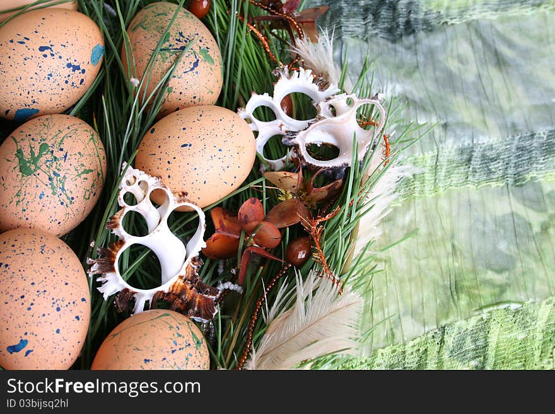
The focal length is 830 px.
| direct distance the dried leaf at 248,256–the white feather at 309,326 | 4cm |
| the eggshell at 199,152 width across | 5cm |
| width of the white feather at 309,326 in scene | 3cm |
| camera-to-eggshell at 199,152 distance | 38cm |
